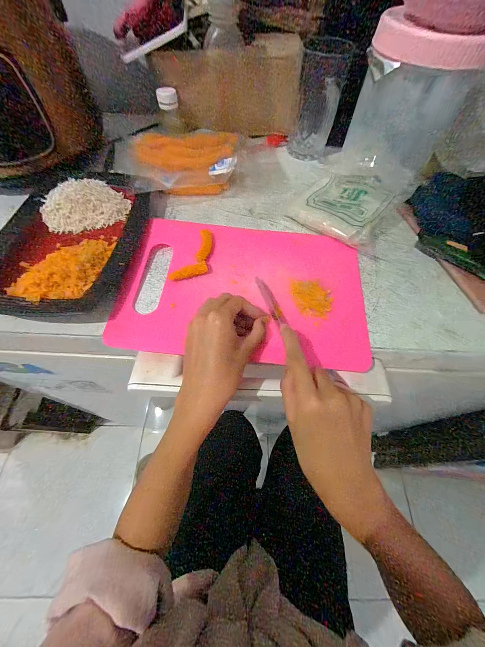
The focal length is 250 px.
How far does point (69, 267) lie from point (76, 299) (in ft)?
0.123

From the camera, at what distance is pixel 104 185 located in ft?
1.208

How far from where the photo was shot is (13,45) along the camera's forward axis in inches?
12.30

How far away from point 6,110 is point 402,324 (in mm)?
567

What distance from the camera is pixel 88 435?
105.0cm

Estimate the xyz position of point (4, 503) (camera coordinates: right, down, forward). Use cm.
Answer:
(-86.5, 65.3, 91.7)

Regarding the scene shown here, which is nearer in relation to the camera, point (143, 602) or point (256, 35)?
point (143, 602)

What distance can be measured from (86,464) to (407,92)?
1.405 meters

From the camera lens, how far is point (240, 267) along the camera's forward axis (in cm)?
32.4

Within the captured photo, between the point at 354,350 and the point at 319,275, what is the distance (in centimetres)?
10.3

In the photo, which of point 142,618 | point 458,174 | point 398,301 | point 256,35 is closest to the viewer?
point 142,618

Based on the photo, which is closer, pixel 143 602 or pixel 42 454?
pixel 143 602

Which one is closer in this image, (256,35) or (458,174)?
(458,174)

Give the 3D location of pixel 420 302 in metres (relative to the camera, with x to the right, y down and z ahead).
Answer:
(0.218, -0.026, 0.309)

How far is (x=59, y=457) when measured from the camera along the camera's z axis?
101.7 centimetres

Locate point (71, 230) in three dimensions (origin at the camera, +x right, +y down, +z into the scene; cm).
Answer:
(-23.7, -12.9, 35.0)

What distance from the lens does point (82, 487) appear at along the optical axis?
3.321 ft

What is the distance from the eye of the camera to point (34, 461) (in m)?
1.012

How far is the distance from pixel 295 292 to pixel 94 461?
3.892ft

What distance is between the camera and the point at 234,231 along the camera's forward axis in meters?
0.345

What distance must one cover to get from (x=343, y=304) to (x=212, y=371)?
177 millimetres

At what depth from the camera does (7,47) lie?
31.2 centimetres

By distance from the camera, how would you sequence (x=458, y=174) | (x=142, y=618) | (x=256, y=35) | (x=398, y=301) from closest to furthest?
1. (x=142, y=618)
2. (x=398, y=301)
3. (x=458, y=174)
4. (x=256, y=35)
